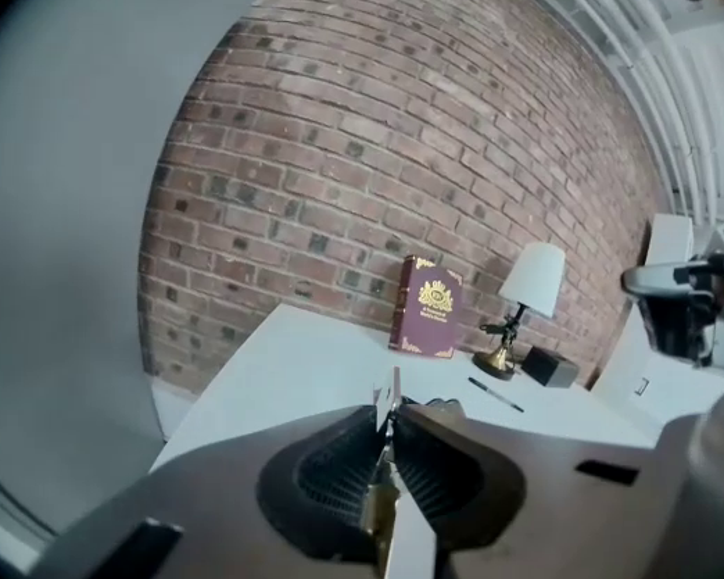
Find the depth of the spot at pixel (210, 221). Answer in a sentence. From the lens, the spot at pixel (210, 221) is about 44.2 centimetres away.
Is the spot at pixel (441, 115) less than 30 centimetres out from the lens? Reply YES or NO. NO
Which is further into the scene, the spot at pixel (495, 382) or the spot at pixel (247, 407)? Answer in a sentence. When the spot at pixel (495, 382) and the spot at pixel (247, 407) are compared by camera distance, the farther is the spot at pixel (495, 382).
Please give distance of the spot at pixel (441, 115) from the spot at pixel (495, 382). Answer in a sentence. Measured point to point, the spot at pixel (441, 115) and the spot at pixel (495, 382) are 70.7 centimetres apart.
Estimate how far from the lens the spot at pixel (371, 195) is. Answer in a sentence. The spot at pixel (371, 195) is at a depth of 47.1 centimetres.
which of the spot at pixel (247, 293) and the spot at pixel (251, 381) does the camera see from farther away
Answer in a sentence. From the camera's viewpoint, the farther of the spot at pixel (247, 293) and the spot at pixel (251, 381) is the spot at pixel (247, 293).
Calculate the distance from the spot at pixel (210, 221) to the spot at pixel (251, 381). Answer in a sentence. The spot at pixel (210, 221) and the spot at pixel (251, 381) are 41.3 centimetres apart.
